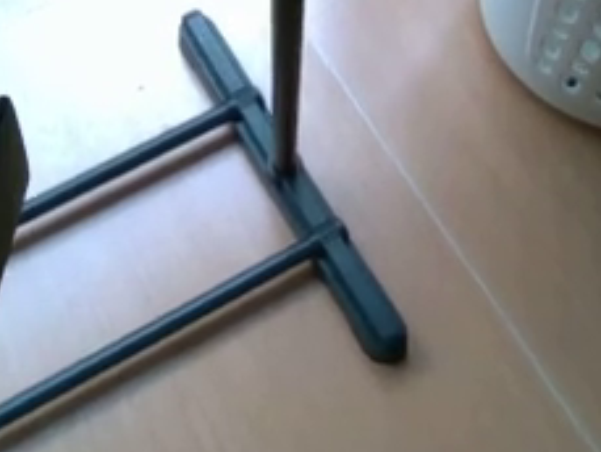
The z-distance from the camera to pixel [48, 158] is 859 mm.
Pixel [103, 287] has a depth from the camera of 815 mm.
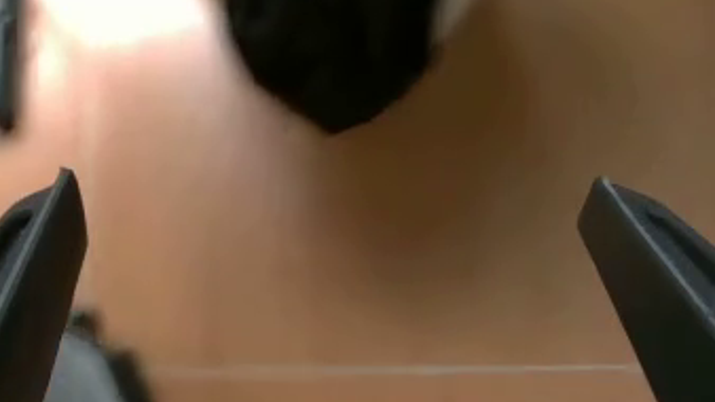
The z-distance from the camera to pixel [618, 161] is 748 mm.
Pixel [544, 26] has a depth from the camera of 769 mm.
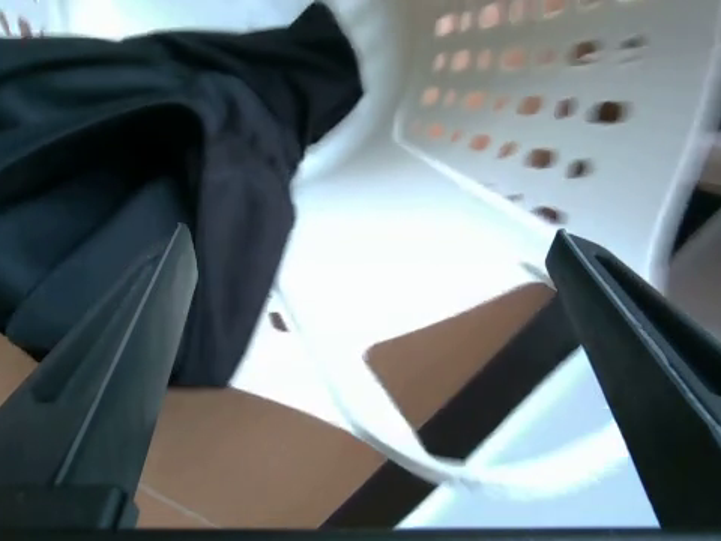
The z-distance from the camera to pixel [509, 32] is 383 mm.
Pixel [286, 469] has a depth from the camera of 629 mm.
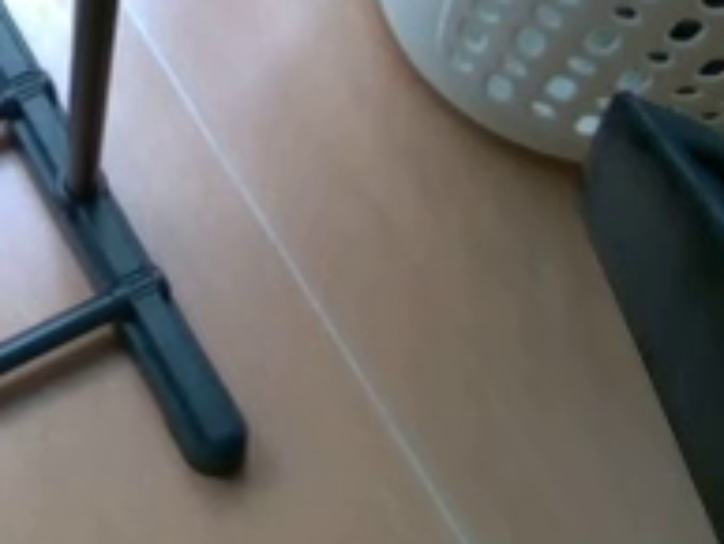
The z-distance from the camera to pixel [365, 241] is 886 mm.
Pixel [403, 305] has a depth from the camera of 875 mm.
